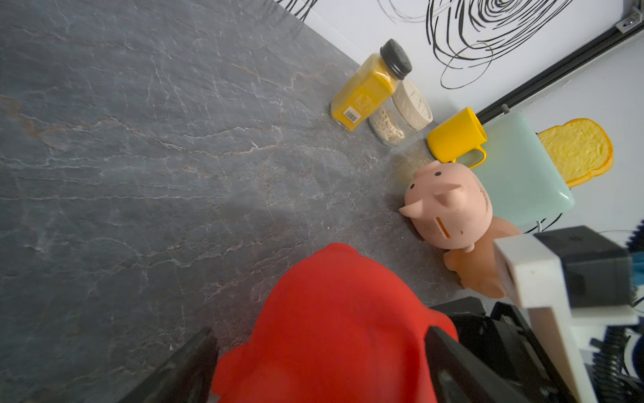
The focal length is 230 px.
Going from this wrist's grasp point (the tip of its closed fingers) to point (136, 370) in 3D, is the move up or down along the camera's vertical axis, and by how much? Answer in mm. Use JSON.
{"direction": "down", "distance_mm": 30}

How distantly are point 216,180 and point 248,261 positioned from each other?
66mm

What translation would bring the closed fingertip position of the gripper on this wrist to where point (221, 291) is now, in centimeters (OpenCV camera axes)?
(-6.7, 0.6, 5.9)

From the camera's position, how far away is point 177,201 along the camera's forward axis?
158mm

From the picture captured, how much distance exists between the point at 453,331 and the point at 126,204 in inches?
8.02

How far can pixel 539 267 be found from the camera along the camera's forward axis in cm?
11.6

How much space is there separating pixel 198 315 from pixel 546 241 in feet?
0.686

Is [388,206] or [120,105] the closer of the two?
[120,105]

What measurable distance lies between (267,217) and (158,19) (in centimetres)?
19.4

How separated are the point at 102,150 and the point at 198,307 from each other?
0.111 m

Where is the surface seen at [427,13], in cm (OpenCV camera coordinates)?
(21.3, -35.2, 44.4)

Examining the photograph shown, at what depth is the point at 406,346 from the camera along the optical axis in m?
0.095

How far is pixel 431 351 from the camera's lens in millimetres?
90

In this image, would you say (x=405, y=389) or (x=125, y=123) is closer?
(x=405, y=389)

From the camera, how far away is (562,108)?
0.594 metres

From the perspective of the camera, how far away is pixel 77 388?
10.3 centimetres

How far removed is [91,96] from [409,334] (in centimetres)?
23.1

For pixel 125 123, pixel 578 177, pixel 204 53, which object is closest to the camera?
pixel 125 123

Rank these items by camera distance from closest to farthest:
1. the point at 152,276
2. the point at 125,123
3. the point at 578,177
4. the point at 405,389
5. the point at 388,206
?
1. the point at 405,389
2. the point at 152,276
3. the point at 125,123
4. the point at 388,206
5. the point at 578,177

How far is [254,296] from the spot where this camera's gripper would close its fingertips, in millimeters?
87

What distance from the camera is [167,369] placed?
6.8 cm

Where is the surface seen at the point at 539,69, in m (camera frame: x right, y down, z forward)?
(0.588, -0.337, 0.603)

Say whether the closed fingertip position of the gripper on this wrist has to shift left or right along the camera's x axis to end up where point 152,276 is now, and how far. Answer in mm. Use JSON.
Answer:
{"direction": "left", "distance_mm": 100}

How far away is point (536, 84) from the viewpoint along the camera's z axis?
0.620 metres

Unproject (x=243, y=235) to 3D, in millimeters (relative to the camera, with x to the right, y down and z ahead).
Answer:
(-61, 24, 178)

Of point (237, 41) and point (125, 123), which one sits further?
point (237, 41)

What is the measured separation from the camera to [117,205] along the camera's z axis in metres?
0.136
